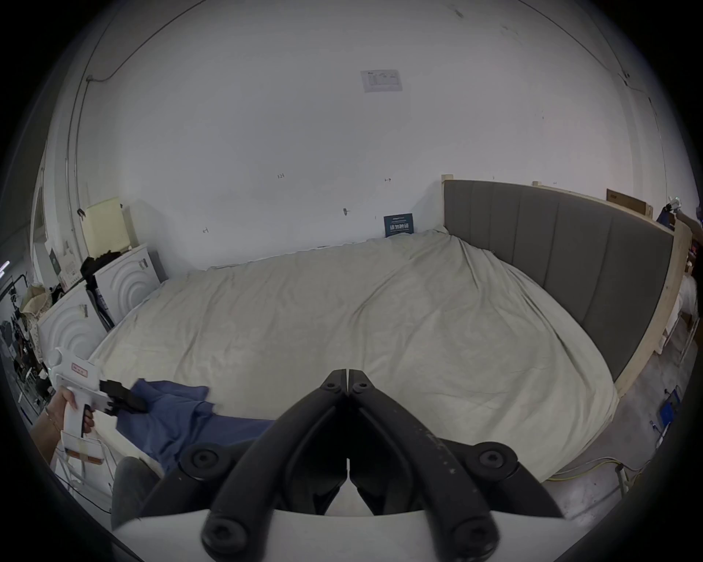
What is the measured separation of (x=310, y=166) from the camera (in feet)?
3.441

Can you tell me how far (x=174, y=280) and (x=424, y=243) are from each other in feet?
5.164

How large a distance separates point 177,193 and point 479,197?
1.805 m

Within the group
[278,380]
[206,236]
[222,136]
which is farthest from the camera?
[206,236]

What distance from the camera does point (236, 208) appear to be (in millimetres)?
1133

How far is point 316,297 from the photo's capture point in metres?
0.652

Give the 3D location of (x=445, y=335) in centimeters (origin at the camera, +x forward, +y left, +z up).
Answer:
(41.9, -20.5, -11.8)

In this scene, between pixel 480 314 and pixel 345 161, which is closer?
pixel 480 314

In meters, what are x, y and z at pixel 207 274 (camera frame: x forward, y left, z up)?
(1.075, 0.879, 0.046)

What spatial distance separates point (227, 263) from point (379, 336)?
1.272 metres

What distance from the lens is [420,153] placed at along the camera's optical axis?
3.339 feet

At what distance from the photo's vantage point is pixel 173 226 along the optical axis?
1.147 metres

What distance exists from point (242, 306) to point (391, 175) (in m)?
1.015

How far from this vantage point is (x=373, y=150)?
1017 mm

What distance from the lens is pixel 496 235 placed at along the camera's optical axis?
0.617m

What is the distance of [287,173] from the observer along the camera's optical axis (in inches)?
41.74

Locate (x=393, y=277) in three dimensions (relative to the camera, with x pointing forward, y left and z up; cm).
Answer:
(68.2, -13.7, 1.5)

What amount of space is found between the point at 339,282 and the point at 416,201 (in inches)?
30.45

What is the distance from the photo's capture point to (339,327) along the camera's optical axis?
503 mm

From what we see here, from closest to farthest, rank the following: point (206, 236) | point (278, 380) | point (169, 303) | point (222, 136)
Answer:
point (278, 380) → point (169, 303) → point (222, 136) → point (206, 236)

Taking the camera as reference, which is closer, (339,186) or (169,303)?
(169,303)

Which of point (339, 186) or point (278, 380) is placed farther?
point (339, 186)

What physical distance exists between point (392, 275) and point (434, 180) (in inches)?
31.27
